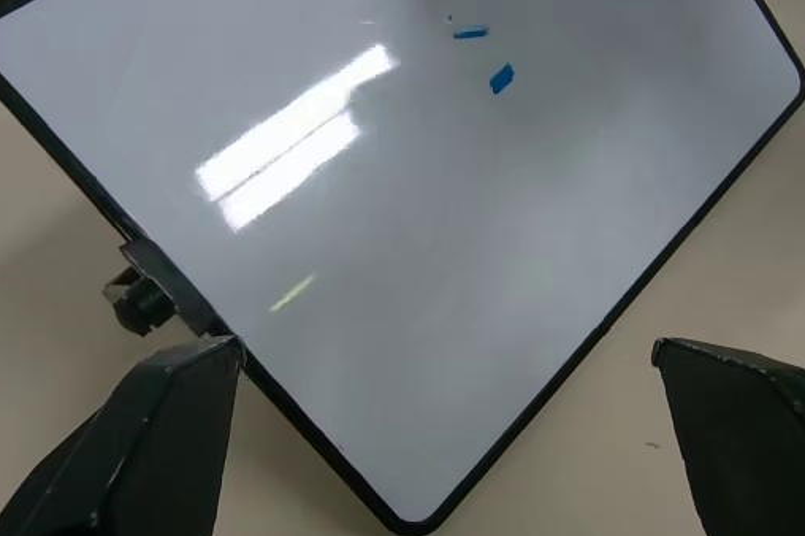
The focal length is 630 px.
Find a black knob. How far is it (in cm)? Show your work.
Location: (138, 297)
Edges: (118, 320), (156, 284)
Size in pixels = sqrt((156 - 118)^2 + (320 - 284)^2) = 52 px
Physical size: about 1.1 cm
Distance from the camera = focal length * physical size / size in pixels = 630 * 1.1 / 52 = 13.3 cm
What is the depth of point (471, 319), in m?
0.166
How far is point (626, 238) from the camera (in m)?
0.189
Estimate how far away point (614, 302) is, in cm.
18.5
